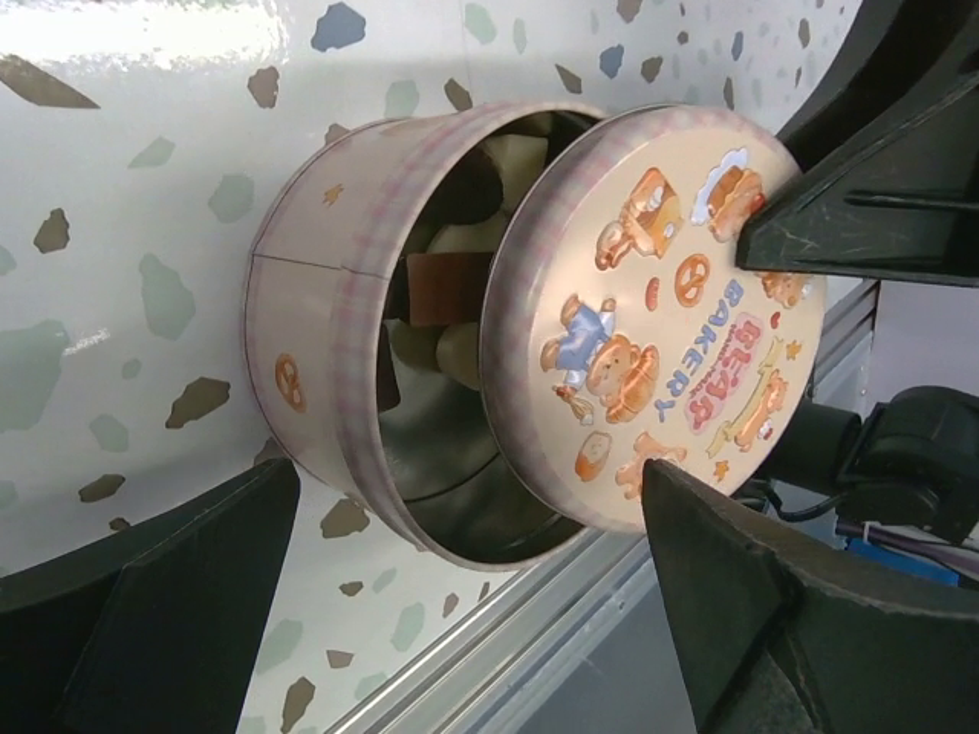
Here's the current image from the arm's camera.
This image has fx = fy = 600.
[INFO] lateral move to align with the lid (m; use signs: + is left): -0.045
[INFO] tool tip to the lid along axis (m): 0.034
